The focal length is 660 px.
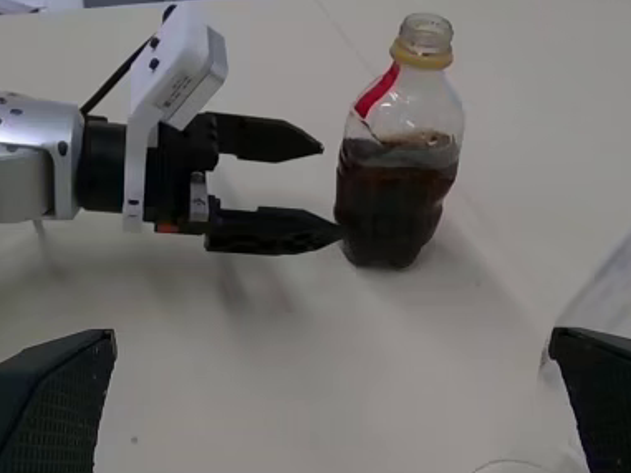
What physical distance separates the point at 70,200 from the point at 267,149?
123mm

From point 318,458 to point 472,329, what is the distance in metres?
0.133

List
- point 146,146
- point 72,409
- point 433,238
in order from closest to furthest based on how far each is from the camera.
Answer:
point 72,409 < point 146,146 < point 433,238

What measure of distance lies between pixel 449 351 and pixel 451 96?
14.7 centimetres

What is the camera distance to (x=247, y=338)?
0.379 metres

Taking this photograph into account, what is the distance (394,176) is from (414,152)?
0.017 metres

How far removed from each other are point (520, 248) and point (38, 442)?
431 millimetres

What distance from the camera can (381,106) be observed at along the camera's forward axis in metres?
0.374

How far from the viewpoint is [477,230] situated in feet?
1.549

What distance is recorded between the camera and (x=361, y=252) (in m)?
0.421

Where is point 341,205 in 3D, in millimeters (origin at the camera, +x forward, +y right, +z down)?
(410, 16, -19)

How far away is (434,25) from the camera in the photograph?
0.365 m

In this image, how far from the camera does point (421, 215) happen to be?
40.4 centimetres

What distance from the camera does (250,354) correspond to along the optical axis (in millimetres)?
370

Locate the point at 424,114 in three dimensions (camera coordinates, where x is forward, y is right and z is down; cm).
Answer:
(37.4, 6.0, -6.7)

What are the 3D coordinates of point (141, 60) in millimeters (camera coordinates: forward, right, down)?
(341, -90, -91)

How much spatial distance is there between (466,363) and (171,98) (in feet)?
0.726

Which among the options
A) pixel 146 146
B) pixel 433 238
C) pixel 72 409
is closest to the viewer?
pixel 72 409

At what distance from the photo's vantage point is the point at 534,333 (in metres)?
0.407

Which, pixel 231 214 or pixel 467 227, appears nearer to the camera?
pixel 231 214

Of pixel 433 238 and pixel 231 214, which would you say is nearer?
pixel 231 214

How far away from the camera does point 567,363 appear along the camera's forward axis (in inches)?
4.01

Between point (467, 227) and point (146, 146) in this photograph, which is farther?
point (467, 227)
